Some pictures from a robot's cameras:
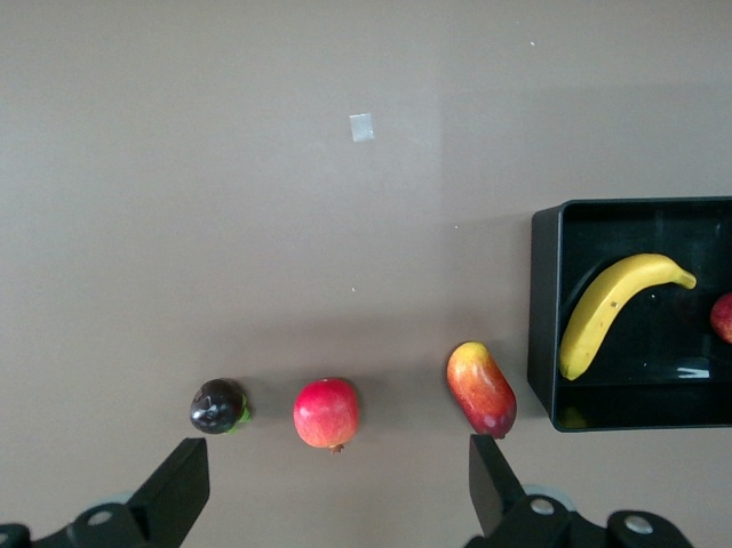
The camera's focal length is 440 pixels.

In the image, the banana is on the right.
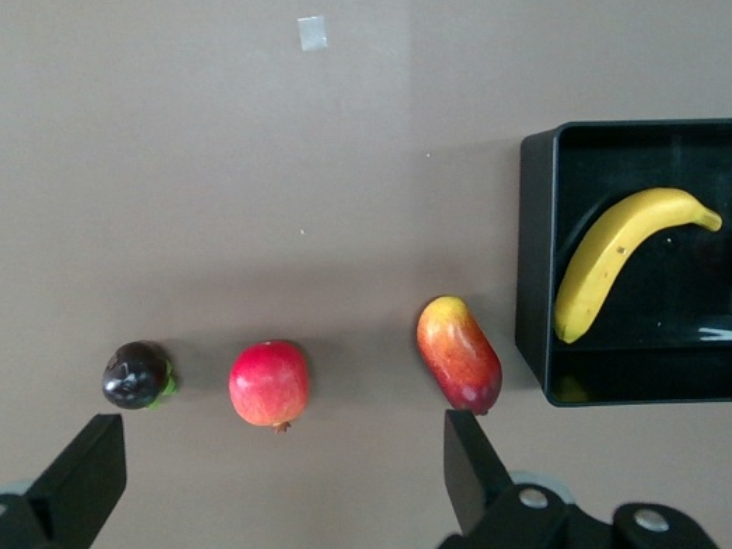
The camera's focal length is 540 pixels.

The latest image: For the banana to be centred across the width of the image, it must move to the left.
